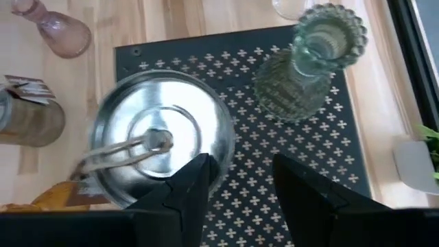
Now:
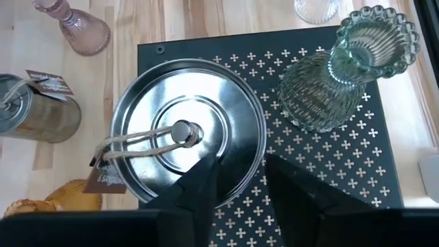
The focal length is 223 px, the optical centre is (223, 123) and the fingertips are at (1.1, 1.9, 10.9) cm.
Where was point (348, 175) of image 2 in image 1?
[319, 165]
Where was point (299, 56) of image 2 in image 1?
[271, 53]
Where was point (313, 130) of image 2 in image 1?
[286, 123]
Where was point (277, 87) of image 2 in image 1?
[251, 84]
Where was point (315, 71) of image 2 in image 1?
[283, 66]
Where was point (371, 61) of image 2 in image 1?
[329, 54]
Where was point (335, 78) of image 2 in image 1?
[299, 72]
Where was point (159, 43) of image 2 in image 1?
[137, 45]
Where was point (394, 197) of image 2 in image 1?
[363, 184]
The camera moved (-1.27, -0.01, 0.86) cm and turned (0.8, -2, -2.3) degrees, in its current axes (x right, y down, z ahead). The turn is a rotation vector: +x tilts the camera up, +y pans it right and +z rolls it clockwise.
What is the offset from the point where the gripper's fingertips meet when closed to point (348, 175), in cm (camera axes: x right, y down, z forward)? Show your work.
Match in image 1: (319, 165)
Lens distortion: small
Without the rotation = (319, 165) rotated by (-0.8, 2, 2.3) degrees = (327, 173)
Shift in x = 327 - 348 = -21 px
Pixels from centre = 327 - 223 = 104 px
Depth = (focal length * move right - pixels from centre * move ahead) / shift = (223 * (-1.27) - 104 * 0.86) / (-21) = (-283.21 - 89.44) / (-21) = -372.65 / (-21) = 17.7 cm
Right of the camera = (x - centre x) * depth / focal length = (348 - 223) * 17.7 / 223 = 9.9 cm
Down from the camera = (y - centre y) * depth / focal length = (175 - 123) * 17.7 / 223 = 4.1 cm
Offset = (right, down, depth) - fingertips = (9.9, 4.1, 17.7) - (1.1, 1.9, 10.9) = (8.8, 2.2, 6.8) cm
Between the fingers? no
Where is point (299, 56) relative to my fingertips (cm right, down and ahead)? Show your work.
Match in image 1: (271, 53)
Lens distortion: small
Without the rotation = (271, 53) rotated by (-0.8, 2, 2.3) degrees = (282, 58)
Shift in x = 282 - 299 = -17 px
Pixels from centre = 282 - 223 = 59 px
Depth = (focal length * move right - pixels from centre * move ahead) / shift = (223 * (-1.27) - 59 * 0.86) / (-17) = (-283.21 - 50.74) / (-17) = -333.95 / (-17) = 19.6 cm
Right of the camera = (x - centre x) * depth / focal length = (299 - 223) * 19.6 / 223 = 6.7 cm
Down from the camera = (y - centre y) * depth / focal length = (56 - 123) * 19.6 / 223 = -5.9 cm
Offset = (right, down, depth) - fingertips = (6.7, -5.9, 19.6) - (1.1, 1.9, 10.9) = (5.6, -7.8, 8.7) cm
Between the fingers? no
